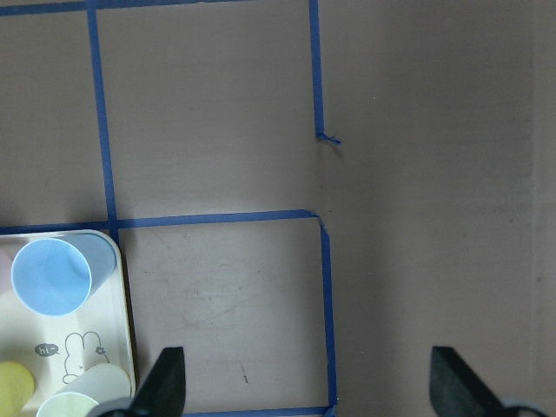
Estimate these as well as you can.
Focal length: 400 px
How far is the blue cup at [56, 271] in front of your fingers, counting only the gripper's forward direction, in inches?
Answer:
In the gripper's forward direction, the gap from the tips to the blue cup at [56, 271] measures 10.7 inches.
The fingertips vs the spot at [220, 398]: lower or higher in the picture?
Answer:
In the picture, the fingertips appear higher than the spot at [220, 398].
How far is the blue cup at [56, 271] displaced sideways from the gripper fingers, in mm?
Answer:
The lateral shift required before the jaws line up with the blue cup at [56, 271] is 256 millimeters to the left.
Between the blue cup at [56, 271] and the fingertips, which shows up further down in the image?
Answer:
In the image, the fingertips appear further down.
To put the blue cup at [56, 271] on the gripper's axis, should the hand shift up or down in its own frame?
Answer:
In gripper coordinates, pointing straight at the blue cup at [56, 271] requires the gripper to move down.
